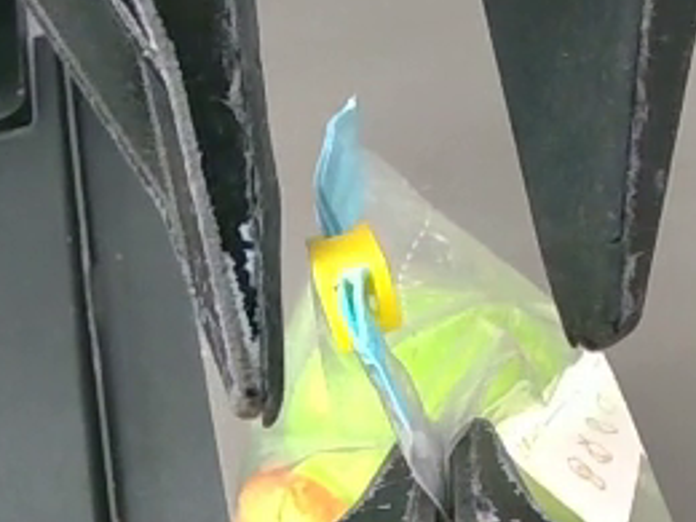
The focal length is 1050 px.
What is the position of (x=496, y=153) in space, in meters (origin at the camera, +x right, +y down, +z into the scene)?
(0.057, -0.040, 0.396)

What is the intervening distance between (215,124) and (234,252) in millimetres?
14

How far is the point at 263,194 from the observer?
0.365 feet

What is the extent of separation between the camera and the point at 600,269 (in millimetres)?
129

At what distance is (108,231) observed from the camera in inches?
15.99

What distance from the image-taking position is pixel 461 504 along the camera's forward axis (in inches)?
4.44

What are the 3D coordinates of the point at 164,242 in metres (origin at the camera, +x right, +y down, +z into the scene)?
(-0.066, -0.007, 0.399)

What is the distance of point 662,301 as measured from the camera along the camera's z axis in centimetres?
35.3

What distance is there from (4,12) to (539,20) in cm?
35.9

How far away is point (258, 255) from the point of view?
11.3 centimetres

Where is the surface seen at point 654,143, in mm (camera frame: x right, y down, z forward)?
(36, -14, 121)

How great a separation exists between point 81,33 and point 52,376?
0.246 meters

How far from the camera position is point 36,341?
1.226ft

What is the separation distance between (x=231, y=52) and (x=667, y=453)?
0.854 feet

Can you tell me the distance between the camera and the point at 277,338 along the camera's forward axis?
118mm

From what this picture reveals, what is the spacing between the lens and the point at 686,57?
0.118m

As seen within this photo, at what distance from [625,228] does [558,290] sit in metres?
0.020
